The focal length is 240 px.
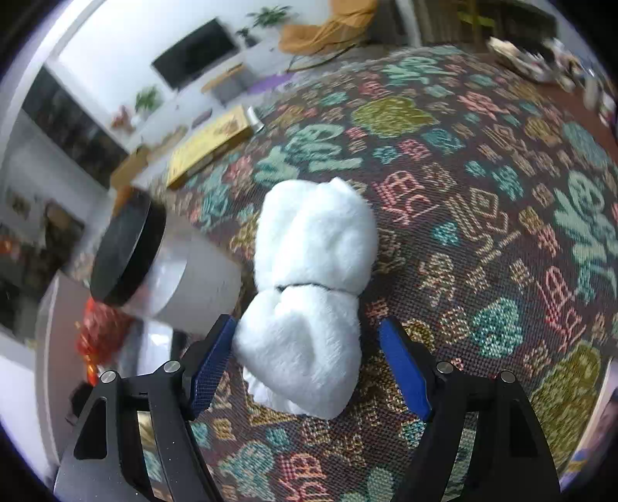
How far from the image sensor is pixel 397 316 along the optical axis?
15.9 centimetres

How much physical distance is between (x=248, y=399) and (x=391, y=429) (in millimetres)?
117

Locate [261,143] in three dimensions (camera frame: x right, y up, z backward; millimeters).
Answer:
(-68, 171, -326)

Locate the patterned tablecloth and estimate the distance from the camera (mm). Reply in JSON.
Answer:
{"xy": [483, 193], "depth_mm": 169}

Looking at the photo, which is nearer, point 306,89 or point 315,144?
point 315,144

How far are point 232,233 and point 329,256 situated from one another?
16.9 centimetres

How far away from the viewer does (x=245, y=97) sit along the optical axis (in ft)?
5.89

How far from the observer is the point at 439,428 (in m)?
0.04

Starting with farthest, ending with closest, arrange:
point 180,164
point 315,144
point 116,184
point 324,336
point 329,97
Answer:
1. point 116,184
2. point 180,164
3. point 329,97
4. point 315,144
5. point 324,336

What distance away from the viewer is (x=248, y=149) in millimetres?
333

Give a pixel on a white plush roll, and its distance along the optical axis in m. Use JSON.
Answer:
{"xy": [309, 293], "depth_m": 0.116}

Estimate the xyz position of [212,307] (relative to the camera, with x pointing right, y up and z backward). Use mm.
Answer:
(-68, -37, -162)

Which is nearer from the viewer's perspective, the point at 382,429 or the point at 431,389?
the point at 431,389

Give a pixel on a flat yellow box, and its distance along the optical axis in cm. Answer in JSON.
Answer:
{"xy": [212, 143], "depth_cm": 36.3}

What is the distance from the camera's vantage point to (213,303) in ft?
0.53

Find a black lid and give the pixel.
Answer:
(125, 251)

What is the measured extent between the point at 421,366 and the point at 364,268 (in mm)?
68

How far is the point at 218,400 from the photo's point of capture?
0.589 feet

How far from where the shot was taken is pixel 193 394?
2.45 inches

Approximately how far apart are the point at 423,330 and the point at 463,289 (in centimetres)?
4.3

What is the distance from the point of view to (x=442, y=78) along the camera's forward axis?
10.23 inches
